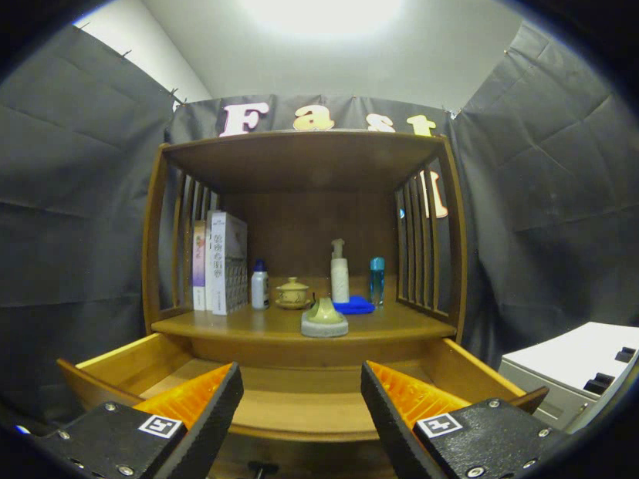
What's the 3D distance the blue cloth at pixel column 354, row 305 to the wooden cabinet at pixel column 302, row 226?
approximately 31 cm
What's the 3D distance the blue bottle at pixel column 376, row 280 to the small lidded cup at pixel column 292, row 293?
approximately 21 cm
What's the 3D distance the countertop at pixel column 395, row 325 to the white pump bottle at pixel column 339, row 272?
approximately 24 cm
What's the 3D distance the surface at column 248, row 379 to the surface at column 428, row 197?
approximately 55 cm
